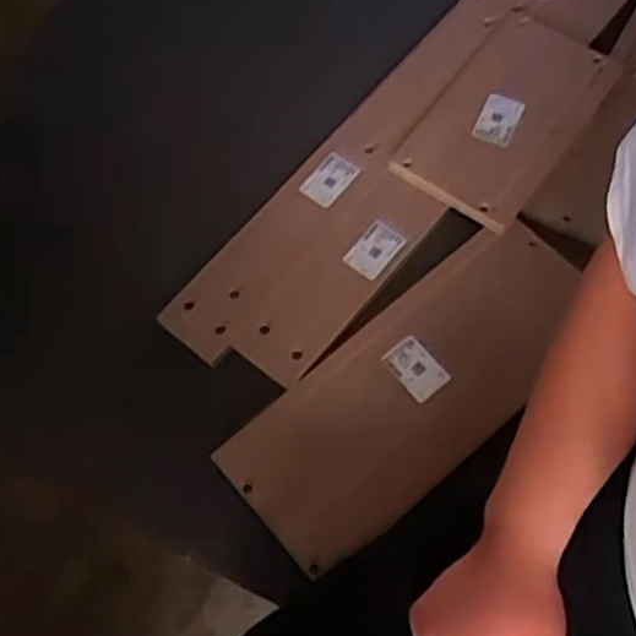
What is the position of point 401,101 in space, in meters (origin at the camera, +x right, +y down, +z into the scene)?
(0.096, -0.250, 0.911)

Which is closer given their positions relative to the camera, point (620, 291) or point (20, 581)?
point (620, 291)

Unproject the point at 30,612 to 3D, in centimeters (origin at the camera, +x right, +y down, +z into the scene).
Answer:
(-40.3, 41.2, 111.1)

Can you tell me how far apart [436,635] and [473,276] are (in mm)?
420

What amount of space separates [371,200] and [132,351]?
2.551ft

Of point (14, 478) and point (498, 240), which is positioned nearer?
point (498, 240)

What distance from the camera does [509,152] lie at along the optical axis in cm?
87.4

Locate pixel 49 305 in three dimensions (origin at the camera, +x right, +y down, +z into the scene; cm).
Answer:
(-47.6, -2.2, 140.7)

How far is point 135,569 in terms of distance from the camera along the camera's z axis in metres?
1.170

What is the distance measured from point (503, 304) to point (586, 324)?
322 millimetres

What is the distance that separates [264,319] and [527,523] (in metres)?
0.387

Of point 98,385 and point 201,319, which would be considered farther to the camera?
point 98,385

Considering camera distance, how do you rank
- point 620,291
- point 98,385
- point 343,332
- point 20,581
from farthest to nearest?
point 98,385 > point 20,581 > point 343,332 > point 620,291

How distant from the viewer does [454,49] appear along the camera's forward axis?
948 millimetres

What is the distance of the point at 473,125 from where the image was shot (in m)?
0.891

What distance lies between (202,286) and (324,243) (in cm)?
13.7

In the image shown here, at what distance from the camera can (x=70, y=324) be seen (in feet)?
4.780

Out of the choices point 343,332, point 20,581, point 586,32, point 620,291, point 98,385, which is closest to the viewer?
point 620,291

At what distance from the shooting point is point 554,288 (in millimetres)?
861

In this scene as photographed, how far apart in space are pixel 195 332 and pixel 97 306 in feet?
2.090

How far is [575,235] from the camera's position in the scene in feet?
2.809

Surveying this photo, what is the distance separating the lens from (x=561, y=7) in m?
0.969

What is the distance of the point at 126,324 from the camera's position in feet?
4.692
